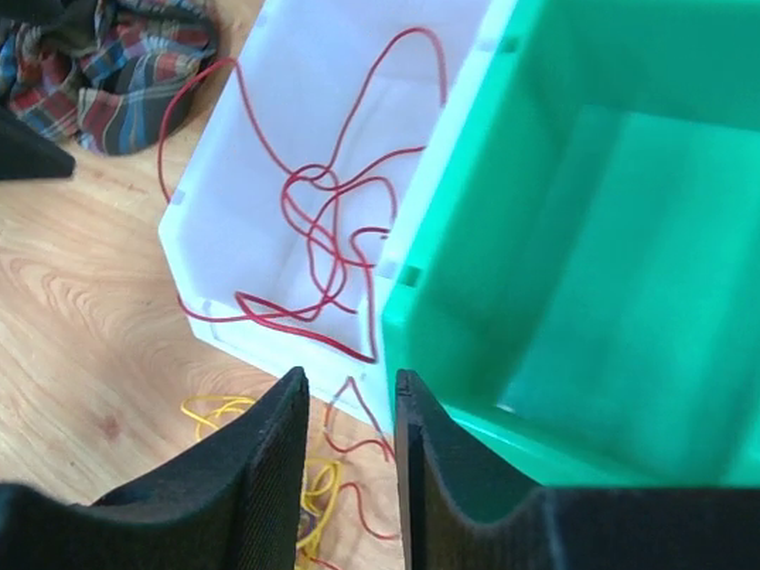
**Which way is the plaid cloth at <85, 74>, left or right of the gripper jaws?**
left

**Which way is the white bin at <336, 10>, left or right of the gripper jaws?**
left

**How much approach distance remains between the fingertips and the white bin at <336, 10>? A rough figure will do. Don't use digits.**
twenty-one centimetres

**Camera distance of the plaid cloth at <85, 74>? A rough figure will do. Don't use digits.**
forty-two centimetres

